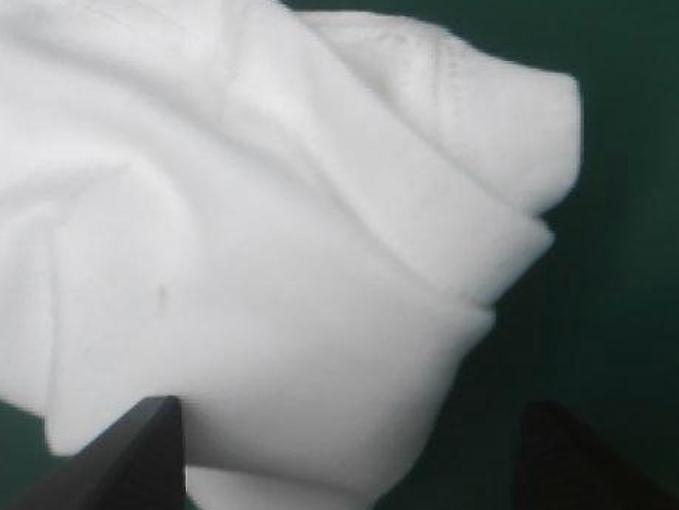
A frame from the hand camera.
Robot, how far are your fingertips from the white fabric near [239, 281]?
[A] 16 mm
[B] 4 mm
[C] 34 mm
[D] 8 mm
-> C
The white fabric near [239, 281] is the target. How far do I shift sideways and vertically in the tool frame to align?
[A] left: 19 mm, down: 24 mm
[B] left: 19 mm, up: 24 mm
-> B
